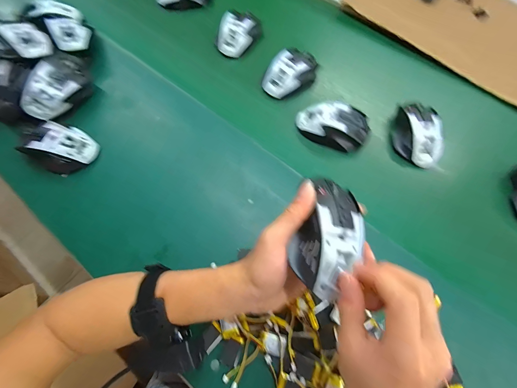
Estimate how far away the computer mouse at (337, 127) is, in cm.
43.7
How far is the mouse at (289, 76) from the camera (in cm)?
47.4
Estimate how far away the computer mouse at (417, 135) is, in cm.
42.7
